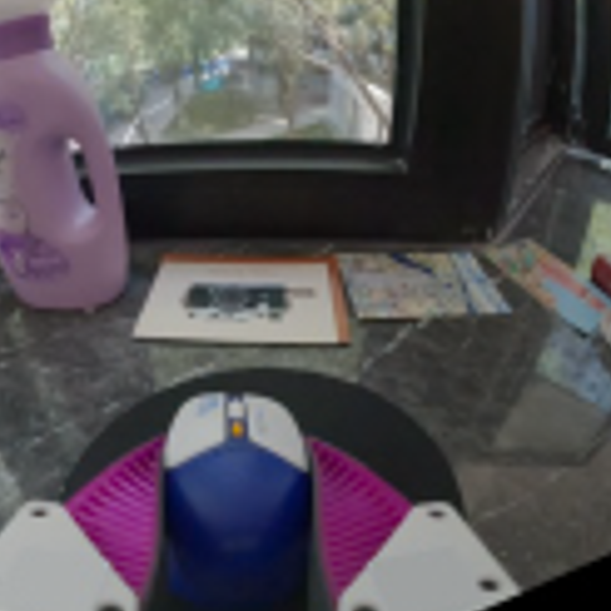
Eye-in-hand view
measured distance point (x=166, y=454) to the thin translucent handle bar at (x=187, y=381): not visible
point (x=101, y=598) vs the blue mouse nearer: point (x=101, y=598)
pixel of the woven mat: can't see any woven mat
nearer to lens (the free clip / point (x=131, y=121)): free clip not visible
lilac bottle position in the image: (x=42, y=161)
